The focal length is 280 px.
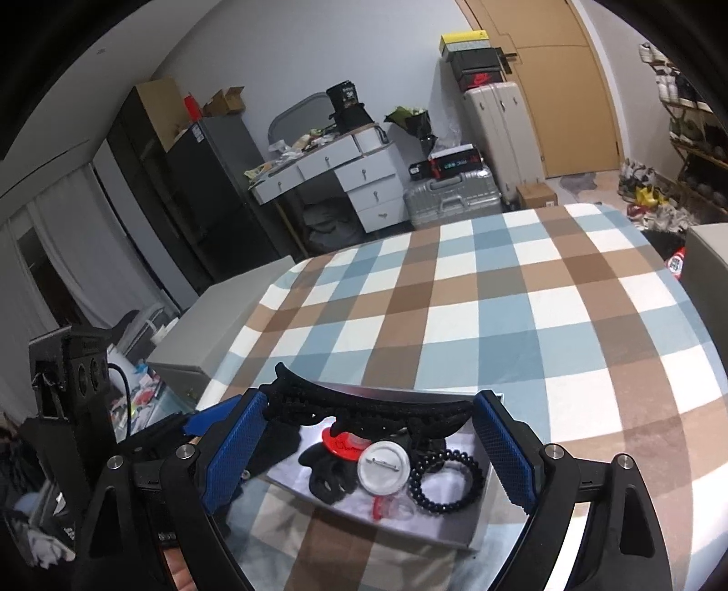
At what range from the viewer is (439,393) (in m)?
0.18

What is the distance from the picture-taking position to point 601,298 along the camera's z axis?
0.773ft

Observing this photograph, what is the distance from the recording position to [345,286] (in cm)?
50.5

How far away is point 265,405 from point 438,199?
1.36 metres

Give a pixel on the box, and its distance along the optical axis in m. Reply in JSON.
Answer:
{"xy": [482, 509], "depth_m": 0.112}

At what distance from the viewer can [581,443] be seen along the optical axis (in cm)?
15.1

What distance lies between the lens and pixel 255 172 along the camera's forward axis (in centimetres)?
173.2

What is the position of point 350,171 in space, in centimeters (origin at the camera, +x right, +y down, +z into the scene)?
(-12.4, -84.3, 148.9)

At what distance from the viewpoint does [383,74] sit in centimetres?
137.5

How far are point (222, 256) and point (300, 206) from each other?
2.629ft

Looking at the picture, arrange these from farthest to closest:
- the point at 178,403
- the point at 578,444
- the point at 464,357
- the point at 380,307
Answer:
the point at 178,403 > the point at 380,307 > the point at 464,357 > the point at 578,444

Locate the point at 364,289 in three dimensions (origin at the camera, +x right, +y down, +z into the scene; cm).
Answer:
(-1.2, -4.3, 46.6)

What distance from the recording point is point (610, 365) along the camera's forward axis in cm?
18.0

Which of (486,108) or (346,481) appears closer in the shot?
(346,481)

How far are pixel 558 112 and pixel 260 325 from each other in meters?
2.21

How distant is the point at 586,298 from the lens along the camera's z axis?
0.25 m

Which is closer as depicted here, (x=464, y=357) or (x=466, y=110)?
(x=464, y=357)

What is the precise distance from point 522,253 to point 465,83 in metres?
1.44
